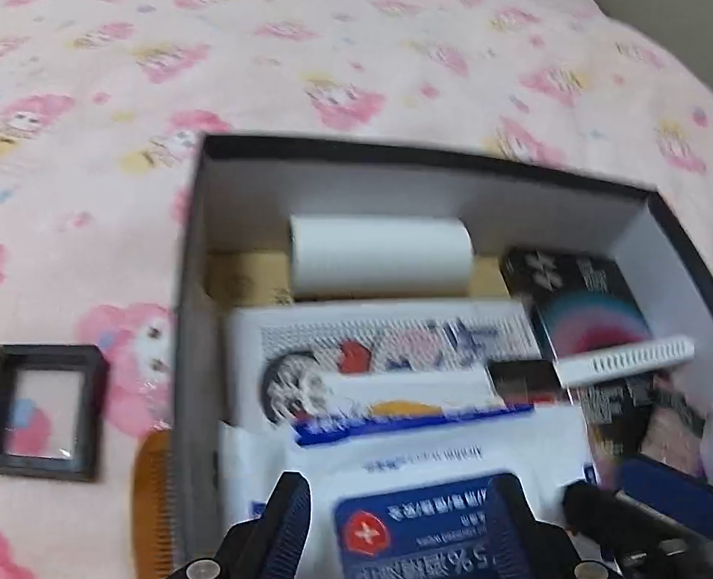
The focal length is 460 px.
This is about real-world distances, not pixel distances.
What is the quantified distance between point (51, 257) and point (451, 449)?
272mm

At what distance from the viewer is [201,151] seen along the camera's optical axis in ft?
0.675

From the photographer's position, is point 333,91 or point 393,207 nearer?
point 393,207

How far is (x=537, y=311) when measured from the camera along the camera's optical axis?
264mm

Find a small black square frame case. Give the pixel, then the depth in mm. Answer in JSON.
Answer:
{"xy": [43, 412], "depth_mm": 201}

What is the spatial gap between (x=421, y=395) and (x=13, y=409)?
0.223m

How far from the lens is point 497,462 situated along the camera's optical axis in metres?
0.173

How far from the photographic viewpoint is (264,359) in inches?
8.29

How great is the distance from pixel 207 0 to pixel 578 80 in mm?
536

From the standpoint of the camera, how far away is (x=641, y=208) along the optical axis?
286 mm

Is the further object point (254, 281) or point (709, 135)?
point (709, 135)

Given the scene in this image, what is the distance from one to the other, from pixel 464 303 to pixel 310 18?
1.735ft

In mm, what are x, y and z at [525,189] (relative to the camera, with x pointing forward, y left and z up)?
(261, -100, 63)

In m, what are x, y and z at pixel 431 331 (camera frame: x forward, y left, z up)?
(0.241, -0.040, -0.022)

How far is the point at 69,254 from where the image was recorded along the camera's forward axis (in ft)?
0.856

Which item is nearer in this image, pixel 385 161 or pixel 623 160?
pixel 385 161

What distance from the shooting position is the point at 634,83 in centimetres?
50.7

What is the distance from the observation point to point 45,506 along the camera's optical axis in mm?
174

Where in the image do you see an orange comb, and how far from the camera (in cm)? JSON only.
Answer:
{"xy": [155, 509], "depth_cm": 17.5}

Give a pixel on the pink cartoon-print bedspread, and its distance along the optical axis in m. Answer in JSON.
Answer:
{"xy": [114, 69], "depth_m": 0.412}
